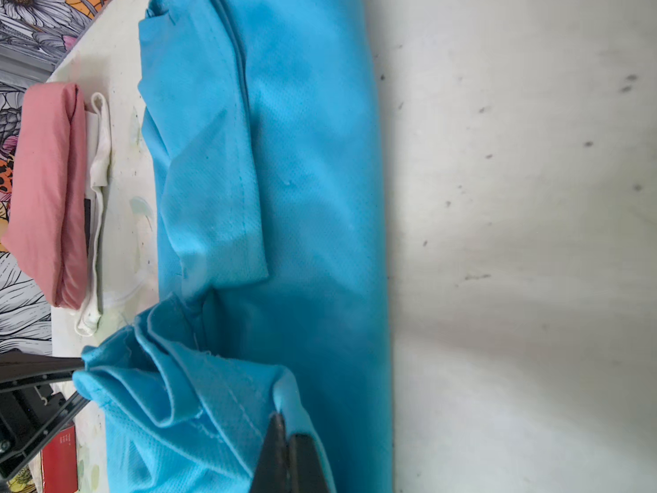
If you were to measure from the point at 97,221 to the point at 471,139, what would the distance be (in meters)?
0.375

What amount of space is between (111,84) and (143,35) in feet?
0.439

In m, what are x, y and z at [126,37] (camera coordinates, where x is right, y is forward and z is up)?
(-0.197, 0.270, 0.189)

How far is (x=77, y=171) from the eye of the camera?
289 mm

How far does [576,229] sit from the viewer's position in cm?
9.7

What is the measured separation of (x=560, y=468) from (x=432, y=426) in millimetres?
36

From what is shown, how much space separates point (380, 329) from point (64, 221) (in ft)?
1.194

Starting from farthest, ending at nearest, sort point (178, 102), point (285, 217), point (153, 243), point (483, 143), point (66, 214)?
point (66, 214) → point (153, 243) → point (178, 102) → point (285, 217) → point (483, 143)

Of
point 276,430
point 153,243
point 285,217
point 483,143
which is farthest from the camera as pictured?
point 153,243

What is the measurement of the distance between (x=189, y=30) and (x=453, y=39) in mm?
132

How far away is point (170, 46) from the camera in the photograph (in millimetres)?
166

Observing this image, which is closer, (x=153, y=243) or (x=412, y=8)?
(x=412, y=8)

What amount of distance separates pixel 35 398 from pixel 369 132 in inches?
10.51

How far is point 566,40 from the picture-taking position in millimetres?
98

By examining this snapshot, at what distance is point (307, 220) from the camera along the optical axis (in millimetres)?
131

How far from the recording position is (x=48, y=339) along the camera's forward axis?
1.707 ft

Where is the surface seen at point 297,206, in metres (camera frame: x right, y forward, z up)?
(-0.015, 0.134, 0.016)

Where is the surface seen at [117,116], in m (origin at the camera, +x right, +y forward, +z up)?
(-0.222, 0.288, 0.127)

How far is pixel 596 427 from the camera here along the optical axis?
0.311ft

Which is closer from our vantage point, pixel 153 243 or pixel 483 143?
pixel 483 143

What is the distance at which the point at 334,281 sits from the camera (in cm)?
12.6

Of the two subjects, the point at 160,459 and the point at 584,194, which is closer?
the point at 584,194

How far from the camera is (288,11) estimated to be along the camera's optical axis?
0.124m
